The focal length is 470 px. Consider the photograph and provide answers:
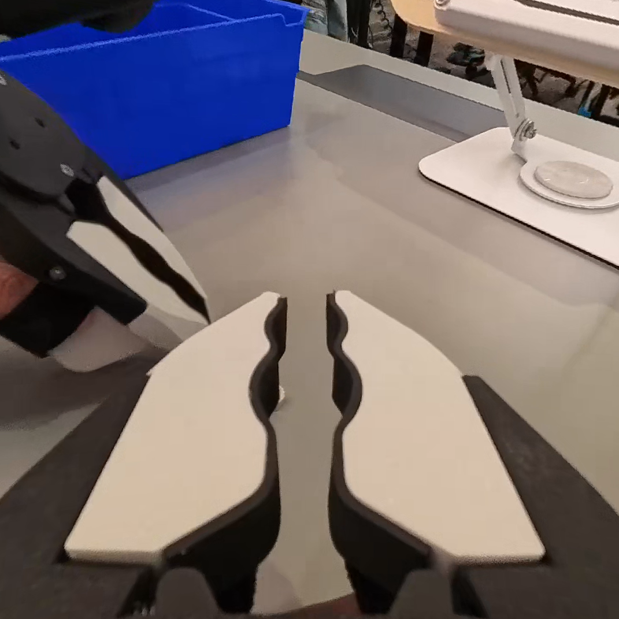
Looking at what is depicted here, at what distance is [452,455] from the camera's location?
2.99 inches

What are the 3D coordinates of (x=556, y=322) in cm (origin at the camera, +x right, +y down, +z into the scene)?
(14.9, 0.9, 28.2)

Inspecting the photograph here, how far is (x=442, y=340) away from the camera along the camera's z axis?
26.7 centimetres

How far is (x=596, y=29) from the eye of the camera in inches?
10.20

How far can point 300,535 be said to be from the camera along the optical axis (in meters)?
0.181

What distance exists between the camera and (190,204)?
36.9 centimetres

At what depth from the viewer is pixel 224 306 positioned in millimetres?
283

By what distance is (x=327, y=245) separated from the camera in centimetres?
33.4

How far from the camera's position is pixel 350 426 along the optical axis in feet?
0.268

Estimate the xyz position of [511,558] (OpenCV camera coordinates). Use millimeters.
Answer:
(27, 34, 61)

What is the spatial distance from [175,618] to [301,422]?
173 mm

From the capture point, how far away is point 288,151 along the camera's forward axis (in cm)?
44.9

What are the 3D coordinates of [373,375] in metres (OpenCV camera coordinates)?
(0.013, 0.014, 0.094)
